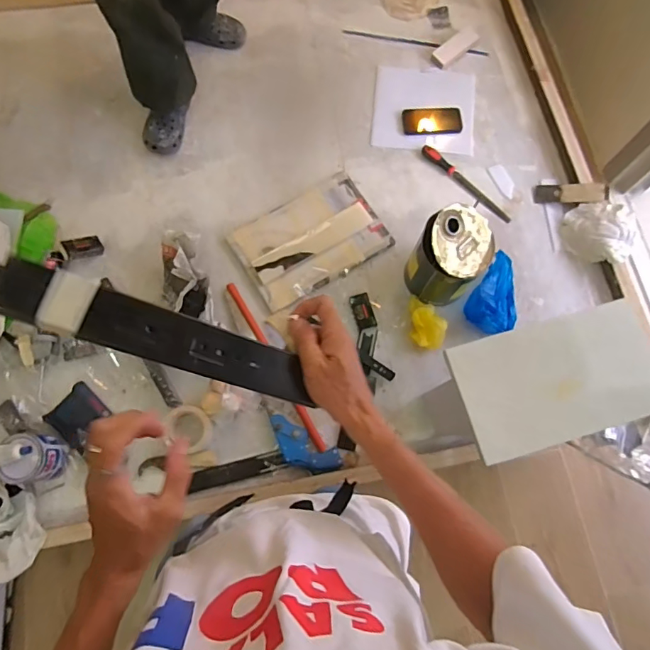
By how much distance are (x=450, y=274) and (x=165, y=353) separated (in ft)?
2.329

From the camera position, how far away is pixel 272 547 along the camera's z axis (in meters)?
0.387

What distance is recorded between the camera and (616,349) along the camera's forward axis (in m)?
0.814

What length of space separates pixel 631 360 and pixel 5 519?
1.268 metres

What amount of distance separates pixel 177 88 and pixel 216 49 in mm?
287

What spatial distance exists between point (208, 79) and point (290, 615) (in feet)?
4.820

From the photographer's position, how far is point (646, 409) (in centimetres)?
79.5

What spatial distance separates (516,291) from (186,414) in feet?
2.836

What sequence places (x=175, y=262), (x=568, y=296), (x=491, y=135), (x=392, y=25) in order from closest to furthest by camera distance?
(x=175, y=262) → (x=568, y=296) → (x=491, y=135) → (x=392, y=25)

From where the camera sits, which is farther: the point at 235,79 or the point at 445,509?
the point at 235,79

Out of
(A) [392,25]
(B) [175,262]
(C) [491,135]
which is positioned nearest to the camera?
(B) [175,262]

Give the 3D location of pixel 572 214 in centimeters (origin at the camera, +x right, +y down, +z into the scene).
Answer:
(64.6, -28.8, 121.3)

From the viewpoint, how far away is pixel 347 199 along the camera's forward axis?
1.236 meters

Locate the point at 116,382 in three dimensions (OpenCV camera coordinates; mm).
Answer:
(-492, 134, 1094)

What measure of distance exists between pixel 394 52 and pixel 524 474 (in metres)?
1.342

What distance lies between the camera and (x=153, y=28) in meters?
1.091

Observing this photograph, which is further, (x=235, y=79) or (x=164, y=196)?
(x=235, y=79)

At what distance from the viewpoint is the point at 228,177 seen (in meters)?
1.269

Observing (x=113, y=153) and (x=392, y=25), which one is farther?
(x=392, y=25)

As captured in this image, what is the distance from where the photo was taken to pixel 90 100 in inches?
52.90

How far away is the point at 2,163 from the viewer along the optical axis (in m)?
1.289

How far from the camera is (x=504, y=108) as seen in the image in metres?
1.432

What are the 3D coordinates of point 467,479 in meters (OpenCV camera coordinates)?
(0.424, 0.459, 1.383)
